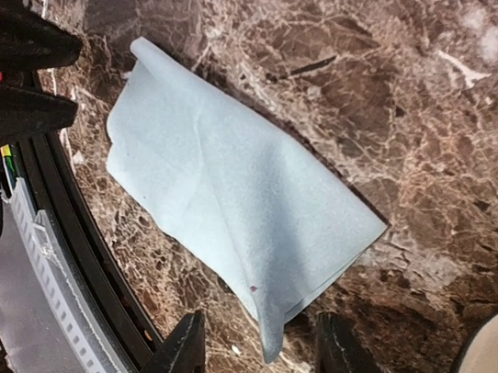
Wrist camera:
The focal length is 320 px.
Image vertical correction to aim the fingers at the light blue cloth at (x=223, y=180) = up
the light blue cloth L/R of the fingertips = left
the light blue cloth forward offset from fingertips along the approach axis (meters) = 0.031
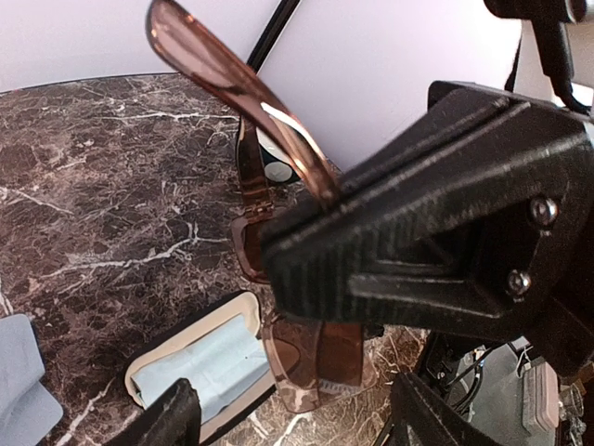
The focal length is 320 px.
the light-blue cloth at (x=225, y=361) L/R of the fingertips = left
the light-blue cloth at (x=225, y=361) forward offset from fingertips along the approach axis (meters) = 0.144
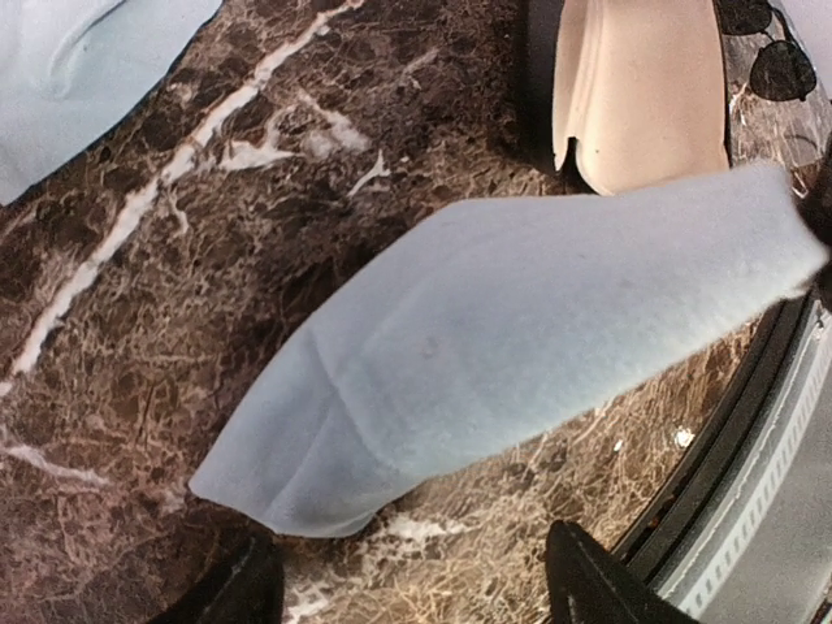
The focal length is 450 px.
the cloth at (x=510, y=315) L/R of the fingertips = right
